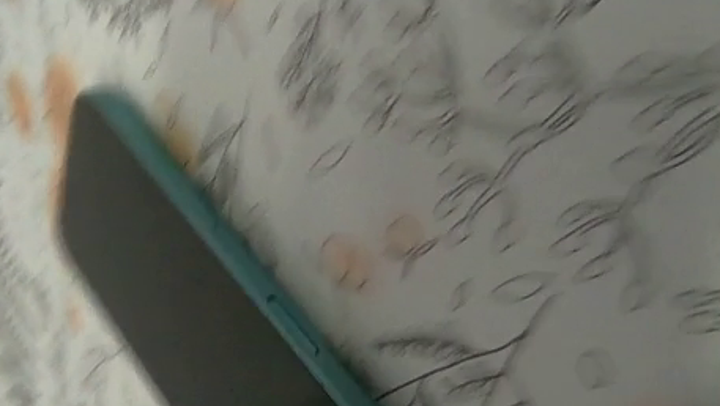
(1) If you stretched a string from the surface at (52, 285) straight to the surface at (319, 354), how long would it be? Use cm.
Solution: 15.8
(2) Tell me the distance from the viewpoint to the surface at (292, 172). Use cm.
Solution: 15.2
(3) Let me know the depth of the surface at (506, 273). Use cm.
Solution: 12.0
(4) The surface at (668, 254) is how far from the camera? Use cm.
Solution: 10.0
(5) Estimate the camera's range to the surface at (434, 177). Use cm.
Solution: 12.6
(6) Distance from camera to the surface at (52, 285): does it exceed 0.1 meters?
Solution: Yes
